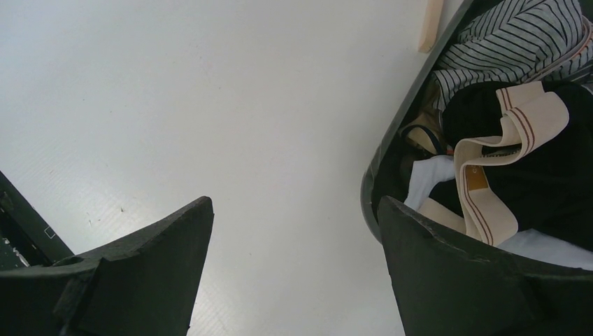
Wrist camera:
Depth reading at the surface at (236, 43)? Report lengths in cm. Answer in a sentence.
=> The surface at (236, 43) has a depth from the camera of 37.0 centimetres.
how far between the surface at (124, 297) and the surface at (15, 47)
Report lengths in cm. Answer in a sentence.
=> Between the surface at (124, 297) and the surface at (15, 47), the distance is 46.1 centimetres.
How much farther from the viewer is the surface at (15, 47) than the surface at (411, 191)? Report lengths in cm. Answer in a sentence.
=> From the viewpoint, the surface at (15, 47) is farther than the surface at (411, 191) by approximately 8.6 centimetres.
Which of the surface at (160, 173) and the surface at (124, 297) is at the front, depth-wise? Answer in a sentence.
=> Between the surface at (160, 173) and the surface at (124, 297), the one that comes first in depth is the surface at (124, 297).
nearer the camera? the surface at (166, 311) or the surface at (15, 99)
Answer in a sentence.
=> The surface at (166, 311) and the surface at (15, 99) differ in depth, and the closer of them is the surface at (166, 311).
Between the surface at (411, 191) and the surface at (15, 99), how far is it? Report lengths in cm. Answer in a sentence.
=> The estimated distance from the surface at (411, 191) to the surface at (15, 99) is 46.2 centimetres.
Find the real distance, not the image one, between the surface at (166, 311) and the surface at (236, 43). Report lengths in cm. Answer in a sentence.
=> The Euclidean distance from the surface at (166, 311) to the surface at (236, 43) measures 34.1 centimetres.
